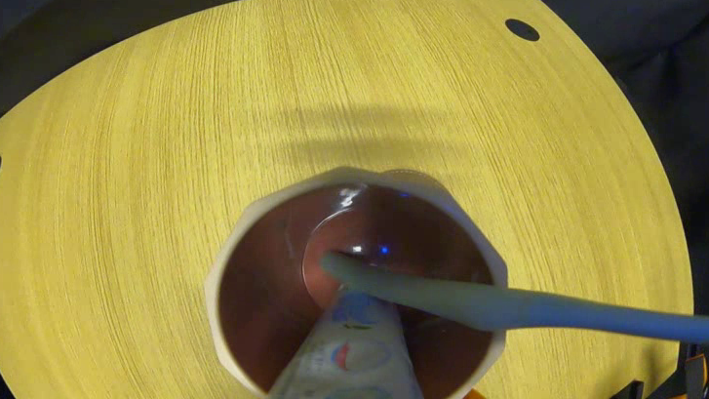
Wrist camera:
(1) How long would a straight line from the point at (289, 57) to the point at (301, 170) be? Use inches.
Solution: 4.9 in
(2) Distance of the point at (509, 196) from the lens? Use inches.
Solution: 8.4 in
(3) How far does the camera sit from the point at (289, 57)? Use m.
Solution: 0.245 m
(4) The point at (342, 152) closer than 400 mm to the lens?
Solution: Yes
